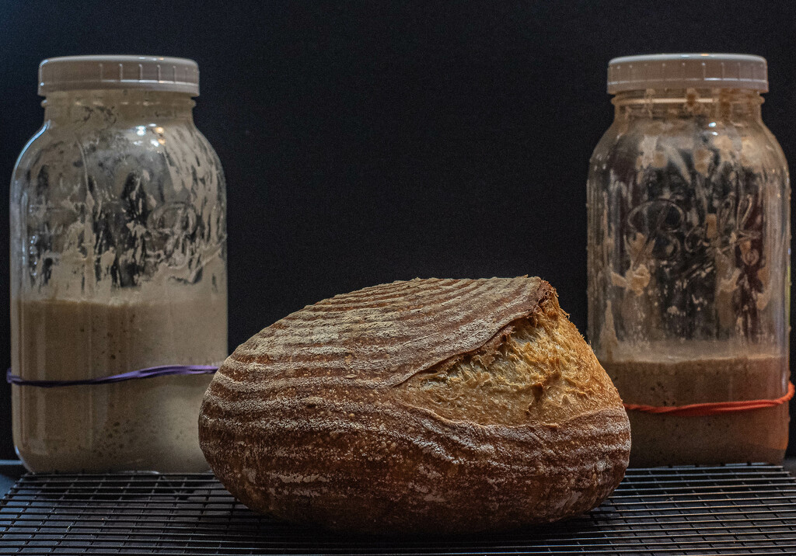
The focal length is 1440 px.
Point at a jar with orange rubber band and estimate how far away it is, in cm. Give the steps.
Position in the image: (693, 261)
Endpoints: (680, 54), (705, 461)
Size in pixels = √((705 - 680)² + (461 - 54)²) = 408 px
Actual size ≈ 23.1 cm
Depth = focal length · actual size / size in pixels = 1440 · 23.1 / 408 = 81.5 cm
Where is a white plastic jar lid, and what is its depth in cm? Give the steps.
Position in the image: (119, 73)
Endpoints: (39, 73), (198, 74)
Size in pixels = √((198 - 39)² + (74 - 73)²) = 159 px
Actual size ≈ 9.0 cm
Depth = focal length · actual size / size in pixels = 1440 · 9.0 / 159 = 81.5 cm
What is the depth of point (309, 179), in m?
0.90
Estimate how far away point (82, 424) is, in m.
0.81
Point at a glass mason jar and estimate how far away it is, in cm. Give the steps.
Position in the image: (115, 266)
Endpoints: (106, 467), (125, 57)
Size in pixels = √((125 - 106)² + (467 - 57)²) = 410 px
Actual size ≈ 23.2 cm
Depth = focal length · actual size / size in pixels = 1440 · 23.2 / 410 = 81.5 cm
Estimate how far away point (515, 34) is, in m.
0.89
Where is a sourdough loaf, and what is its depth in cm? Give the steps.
Position in the image: (419, 411)
Endpoints: (199, 420), (619, 407)
Size in pixels = √((619 - 199)² + (420 - 407)²) = 420 px
Actual size ≈ 20.2 cm
Depth = focal length · actual size / size in pixels = 1440 · 20.2 / 420 = 69.3 cm
